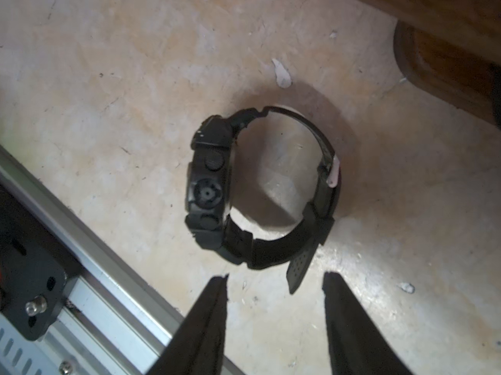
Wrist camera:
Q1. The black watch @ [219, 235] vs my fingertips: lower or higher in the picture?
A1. higher

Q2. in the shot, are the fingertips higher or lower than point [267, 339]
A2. higher

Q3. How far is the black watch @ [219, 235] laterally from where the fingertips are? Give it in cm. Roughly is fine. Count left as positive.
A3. 2

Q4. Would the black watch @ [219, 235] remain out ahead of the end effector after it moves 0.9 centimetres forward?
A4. yes

